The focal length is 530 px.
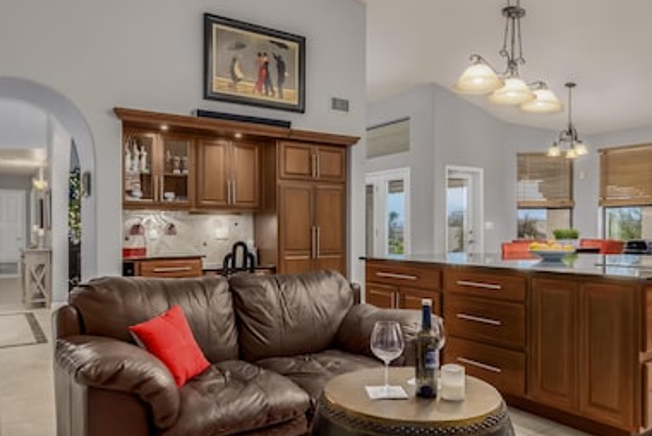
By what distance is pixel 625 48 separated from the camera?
6007 millimetres

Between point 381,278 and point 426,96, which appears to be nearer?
point 381,278

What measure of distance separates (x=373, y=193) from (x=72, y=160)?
4.84 metres

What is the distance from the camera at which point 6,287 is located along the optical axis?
35.1ft

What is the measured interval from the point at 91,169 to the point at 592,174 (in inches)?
312

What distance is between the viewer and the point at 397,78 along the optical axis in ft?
25.8

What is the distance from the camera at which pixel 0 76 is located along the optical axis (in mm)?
4285

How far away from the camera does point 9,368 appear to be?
448 cm

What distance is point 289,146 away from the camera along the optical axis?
5.47 m

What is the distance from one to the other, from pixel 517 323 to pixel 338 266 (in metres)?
2.80

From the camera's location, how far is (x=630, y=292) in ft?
8.77

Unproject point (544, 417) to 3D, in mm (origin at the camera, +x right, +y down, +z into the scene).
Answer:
(1350, 1235, 3186)

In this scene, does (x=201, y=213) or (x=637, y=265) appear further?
(x=201, y=213)

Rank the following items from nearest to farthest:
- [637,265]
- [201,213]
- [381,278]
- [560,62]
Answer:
[637,265]
[381,278]
[201,213]
[560,62]

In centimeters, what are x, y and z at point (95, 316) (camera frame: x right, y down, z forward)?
(-111, 48, 253)

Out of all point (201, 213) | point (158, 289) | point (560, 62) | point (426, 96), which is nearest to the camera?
point (158, 289)

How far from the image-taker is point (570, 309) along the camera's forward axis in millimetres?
2942

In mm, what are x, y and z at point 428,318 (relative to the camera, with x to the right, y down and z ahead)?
(348, 343, 1768)

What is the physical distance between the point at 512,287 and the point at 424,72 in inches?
195

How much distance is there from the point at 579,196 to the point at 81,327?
8686mm

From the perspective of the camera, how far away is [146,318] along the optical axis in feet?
8.56

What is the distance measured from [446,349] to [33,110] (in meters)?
8.68

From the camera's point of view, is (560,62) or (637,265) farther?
(560,62)
